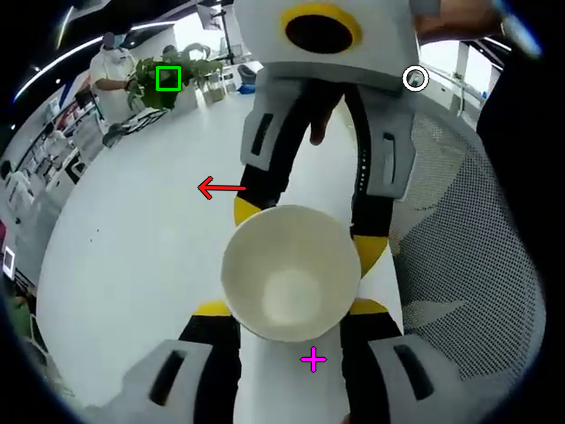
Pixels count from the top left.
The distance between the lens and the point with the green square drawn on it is four hundred sixteen millimetres.
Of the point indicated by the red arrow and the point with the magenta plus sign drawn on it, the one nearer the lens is the point with the magenta plus sign drawn on it.
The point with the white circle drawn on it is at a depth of one thousand seven hundred fifty-eight millimetres.
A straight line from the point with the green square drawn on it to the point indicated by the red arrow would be four hundred ninety-one millimetres long.
